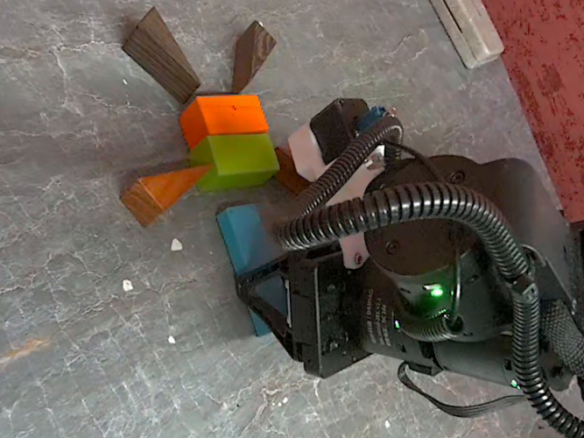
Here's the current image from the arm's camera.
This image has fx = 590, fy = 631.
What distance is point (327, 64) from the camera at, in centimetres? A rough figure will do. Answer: About 60 cm
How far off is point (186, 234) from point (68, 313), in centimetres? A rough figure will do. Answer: About 10 cm
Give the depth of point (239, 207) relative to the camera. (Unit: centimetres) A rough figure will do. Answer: About 44 cm
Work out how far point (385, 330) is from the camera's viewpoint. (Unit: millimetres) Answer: About 318 mm
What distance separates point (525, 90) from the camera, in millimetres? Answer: About 891 mm
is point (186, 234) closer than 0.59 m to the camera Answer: Yes
